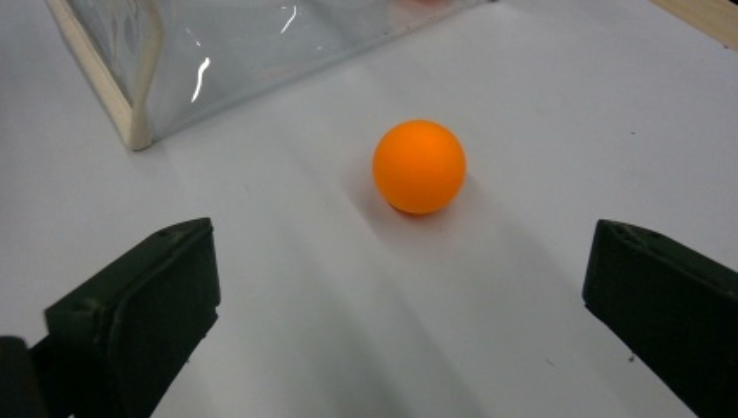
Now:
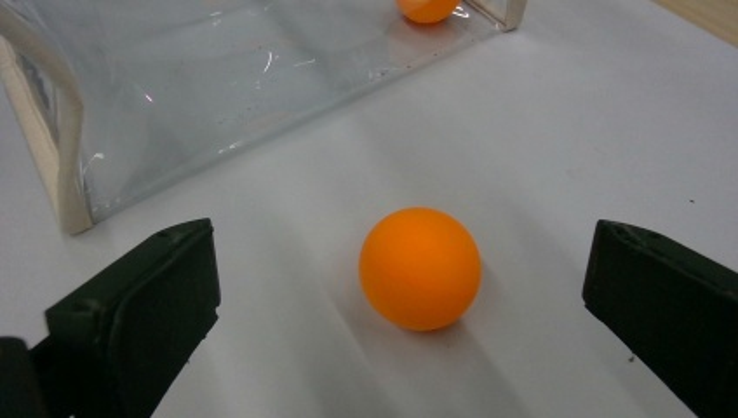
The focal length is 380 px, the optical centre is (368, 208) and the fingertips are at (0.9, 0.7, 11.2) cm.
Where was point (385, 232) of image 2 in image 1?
[394, 137]
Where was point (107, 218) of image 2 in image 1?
[162, 139]
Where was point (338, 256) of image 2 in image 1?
[352, 163]
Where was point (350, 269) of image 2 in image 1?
[364, 168]
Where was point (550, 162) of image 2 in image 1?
[523, 103]
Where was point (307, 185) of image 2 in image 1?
[325, 116]
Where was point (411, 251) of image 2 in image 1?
[414, 145]
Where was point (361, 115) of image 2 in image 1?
[368, 66]
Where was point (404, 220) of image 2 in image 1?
[409, 128]
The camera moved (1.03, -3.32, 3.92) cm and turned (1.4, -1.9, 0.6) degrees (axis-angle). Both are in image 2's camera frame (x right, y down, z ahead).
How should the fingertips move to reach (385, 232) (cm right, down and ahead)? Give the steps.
Same point in image 1: (394, 137)
Lens distortion: small
Without the rotation = (394, 137) rotated by (-1.4, 1.9, -0.6) degrees = (406, 146)
Disparity in y = 146 − 232 = -86 px
Pixels from centre = 146 − 208 = -62 px
Depth = (focal length × move down − pixels from centre × move ahead) / disparity = (380 × (-3.32) − (-62) × 3.92) / (-86) = (-1261.6 − (-243.04)) / (-86) = -1018.56 / (-86) = 11.8 cm
Right of the camera = (x − centre x) × depth / focal length = (385 − 368) × 11.8 / 380 = 0.5 cm
Down from the camera = (y − centre y) × depth / focal length = (232 − 208) × 11.8 / 380 = 0.7 cm
Offset = (right, down, depth) − fingertips = (0.5, 0.7, 11.8) − (0.9, 0.7, 11.2) = (-0.4, 0.0, 0.6) cm
Between the fingers? maybe
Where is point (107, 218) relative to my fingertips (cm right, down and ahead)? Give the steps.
Same point in image 1: (162, 139)
Lens distortion: small
Without the rotation = (162, 139) rotated by (-1.4, 1.9, -0.6) degrees = (178, 152)
Disparity in x = 178 − 107 = 71 px
Pixels from centre = 178 − 368 = -190 px
Depth = (focal length × move right − pixels from centre × move ahead) / disparity = (380 × 1.03 − (-190) × 3.92) / 71 = (391.4 − (-744.8)) / 71 = 1136.2 / 71 = 16.0 cm
Right of the camera = (x − centre x) × depth / focal length = (107 − 368) × 16.0 / 380 = -11.0 cm
Down from the camera = (y − centre y) × depth / focal length = (218 − 208) × 16.0 / 380 = 0.4 cm
Offset = (right, down, depth) − fingertips = (-11.0, 0.4, 16.0) − (0.9, 0.7, 11.2) = (-11.9, -0.3, 4.8) cm
Between the fingers? no
